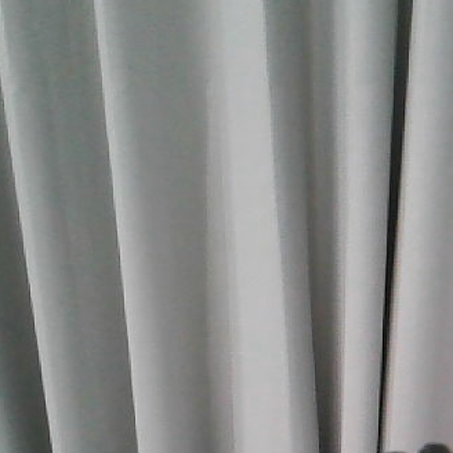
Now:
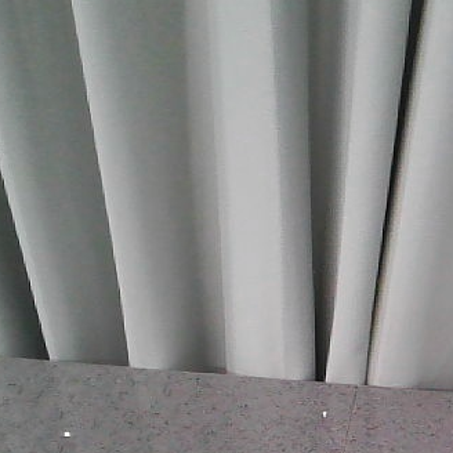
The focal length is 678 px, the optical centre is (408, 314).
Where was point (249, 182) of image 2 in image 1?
[260, 356]
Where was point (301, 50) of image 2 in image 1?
[302, 243]
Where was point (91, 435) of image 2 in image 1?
out of view
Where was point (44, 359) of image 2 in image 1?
out of view
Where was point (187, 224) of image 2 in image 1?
[204, 404]
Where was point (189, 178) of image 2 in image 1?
[207, 362]
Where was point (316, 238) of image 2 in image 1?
[321, 404]
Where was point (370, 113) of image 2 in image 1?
[362, 287]
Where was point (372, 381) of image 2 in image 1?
out of view
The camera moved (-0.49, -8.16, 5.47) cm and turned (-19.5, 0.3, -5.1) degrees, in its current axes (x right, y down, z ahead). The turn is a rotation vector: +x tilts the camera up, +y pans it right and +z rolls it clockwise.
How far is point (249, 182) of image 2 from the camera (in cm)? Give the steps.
In image 1: (260, 356)
Lens distortion: small
Without the rotation = (260, 356) rotated by (19.5, -0.3, 5.1) degrees = (257, 106)
Disparity in y = 106 - 182 = -76 px
Pixels from centre = 106 - 314 = -208 px
Depth = (focal length * move down - pixels from centre * move ahead) / disparity = (678 * (-8.16) - (-208) * 5.47) / (-76) = (-5532.48 - (-1137.76)) / (-76) = -4394.72 / (-76) = 57.8 cm
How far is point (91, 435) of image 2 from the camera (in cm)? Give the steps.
In image 1: out of view, so can't triangulate
Depth by eye: about 60.3 cm
